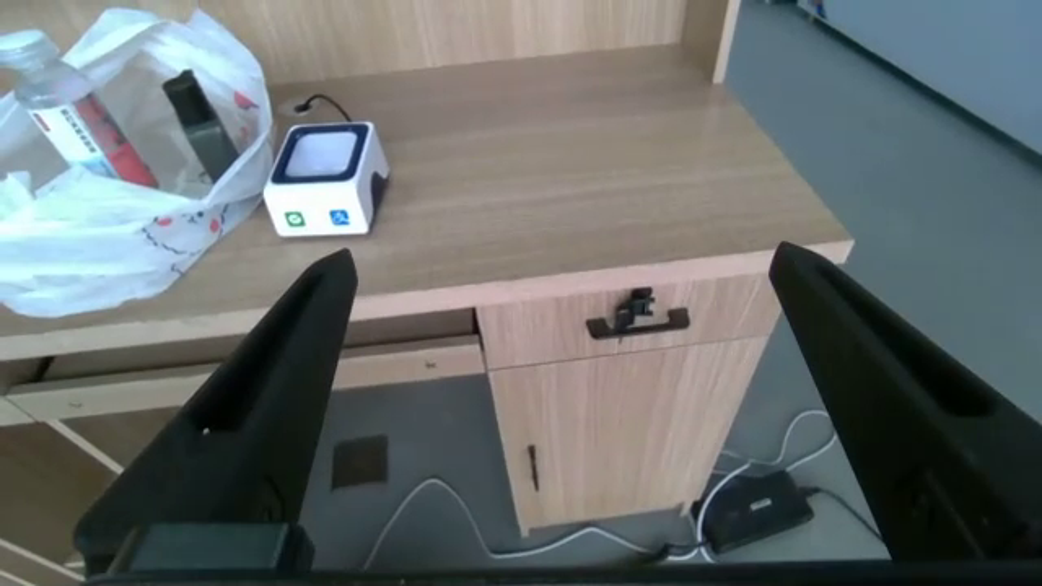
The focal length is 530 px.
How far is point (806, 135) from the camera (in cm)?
201.5
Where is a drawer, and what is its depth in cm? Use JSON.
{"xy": [533, 331], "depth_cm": 56.2}
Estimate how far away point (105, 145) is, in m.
0.495
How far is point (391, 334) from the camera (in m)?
0.575
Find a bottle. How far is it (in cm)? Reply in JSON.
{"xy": [56, 95], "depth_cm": 45.3}
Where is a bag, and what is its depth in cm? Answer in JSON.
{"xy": [103, 236], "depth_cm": 46.1}
